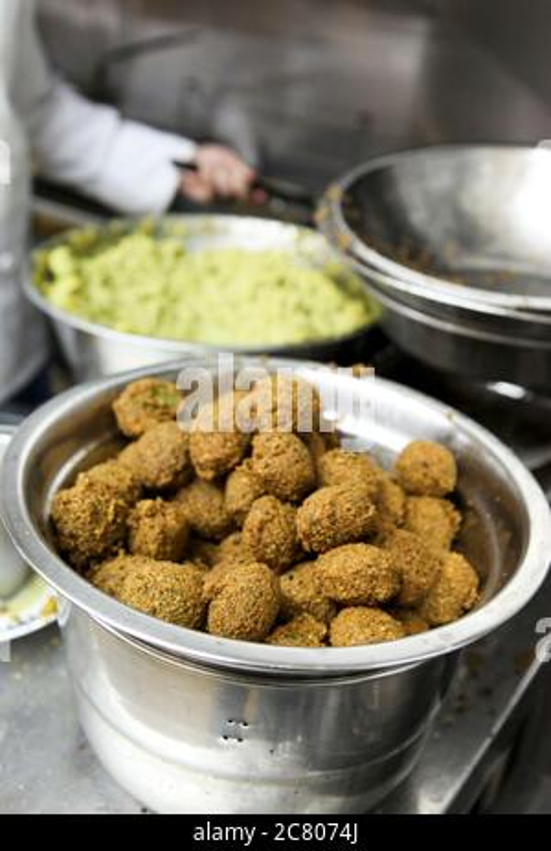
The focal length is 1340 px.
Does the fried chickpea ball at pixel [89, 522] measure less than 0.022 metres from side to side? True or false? False
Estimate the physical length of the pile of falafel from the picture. Roughly 0.270 metres
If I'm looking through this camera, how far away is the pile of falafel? Roughly 0.851 metres
